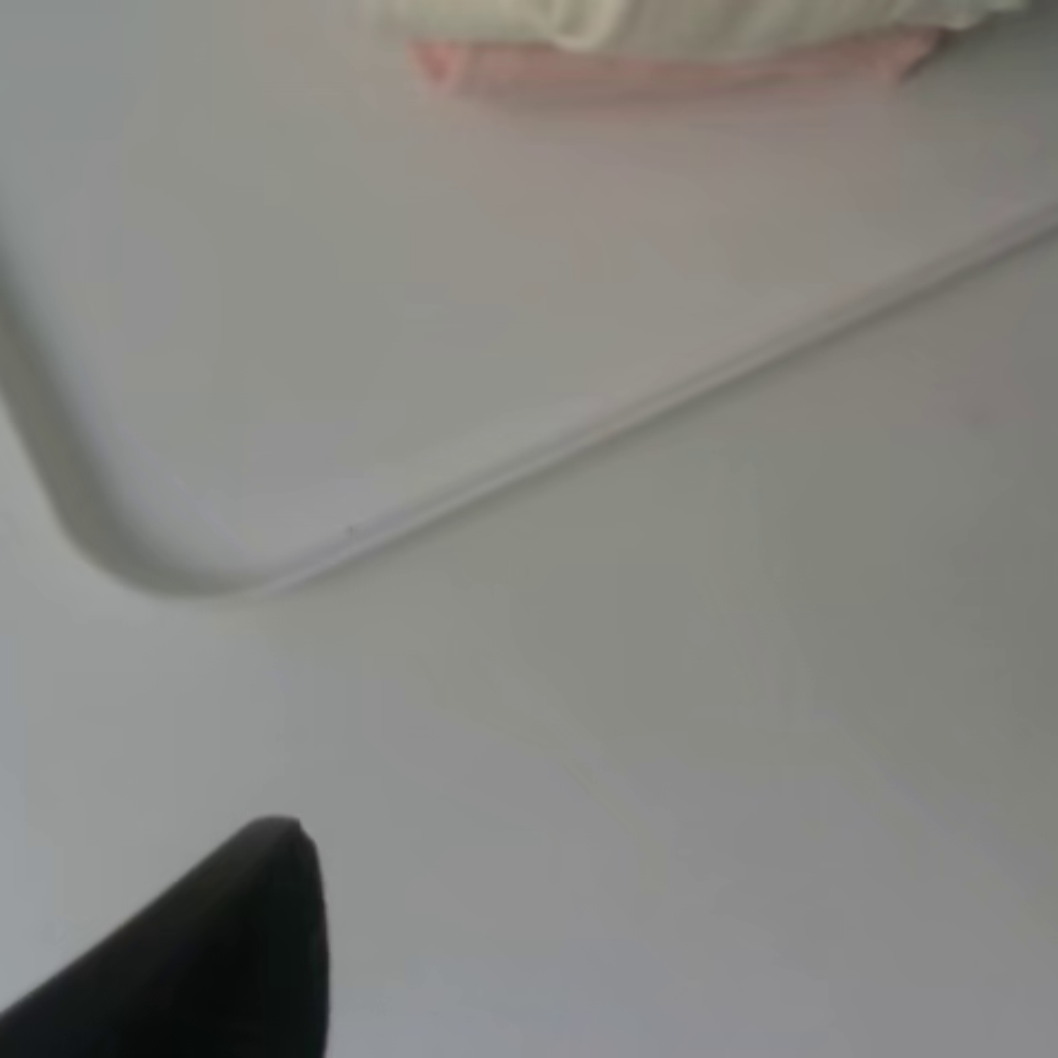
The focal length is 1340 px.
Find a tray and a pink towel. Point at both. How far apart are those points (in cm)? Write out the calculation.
Tray: at (314, 298), depth ≈ 29.9 cm
Pink towel: at (483, 71), depth ≈ 29.6 cm
Difference across the image ≈ 6.2 cm
Depth difference = 29.9 − 29.6 = 0.3 cm
Total distance = √(difference across the image² + depth difference²) = √(6.2² + 0.3²) = 6.2 cm
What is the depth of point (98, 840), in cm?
27.4
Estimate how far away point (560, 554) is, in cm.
29.7
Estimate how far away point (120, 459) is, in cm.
28.7
